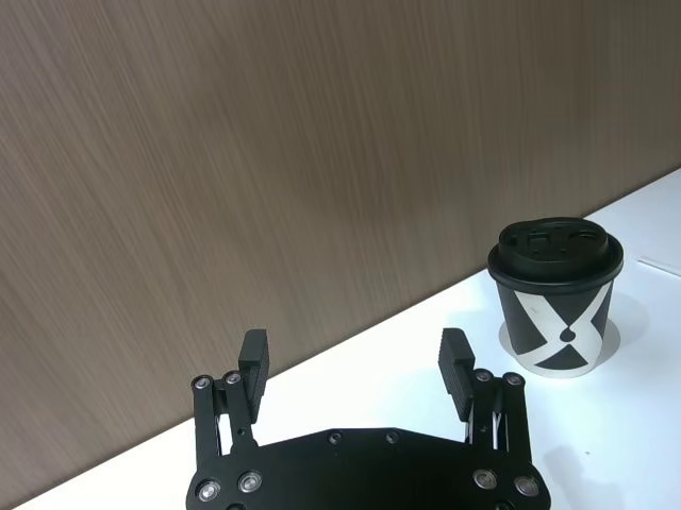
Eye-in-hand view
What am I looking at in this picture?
A black two-jawed gripper reaches over a white surface beside a wood-grain panel, with a black and white lidded cup standing to the right.
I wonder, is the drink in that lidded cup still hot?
I can't tell from the photo whether there's a drink inside or how hot it might be.
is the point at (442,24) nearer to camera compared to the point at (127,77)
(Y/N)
N
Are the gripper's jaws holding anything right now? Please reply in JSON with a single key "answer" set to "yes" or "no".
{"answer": "no"}
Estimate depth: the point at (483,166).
461 mm
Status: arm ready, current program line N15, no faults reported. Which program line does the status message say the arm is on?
The status message says the arm is on program line N15.
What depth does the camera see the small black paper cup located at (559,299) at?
281 mm
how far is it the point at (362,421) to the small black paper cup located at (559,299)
179 mm
